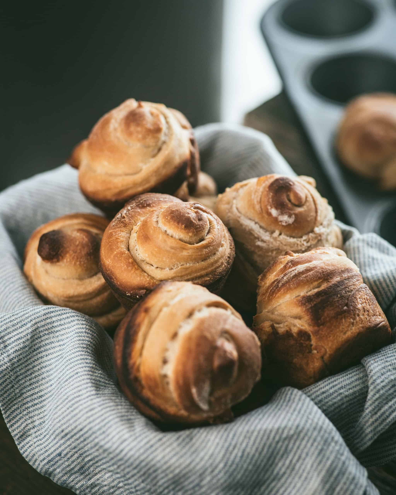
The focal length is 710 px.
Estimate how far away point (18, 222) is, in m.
0.478
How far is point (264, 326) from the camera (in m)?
0.370
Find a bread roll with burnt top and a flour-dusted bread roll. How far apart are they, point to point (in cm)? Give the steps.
Bread roll with burnt top: at (316, 317), depth ~ 35.7 cm
Flour-dusted bread roll: at (185, 355), depth ~ 31.8 cm
Difference in the image plane ~ 6.6 cm
Depth difference = 35.7 - 31.8 = 3.9 cm
Distance = sqrt(difference in the image plane**2 + depth difference**2) = sqrt(6.6**2 + 3.9**2) = 7.7 cm
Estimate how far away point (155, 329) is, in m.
0.328
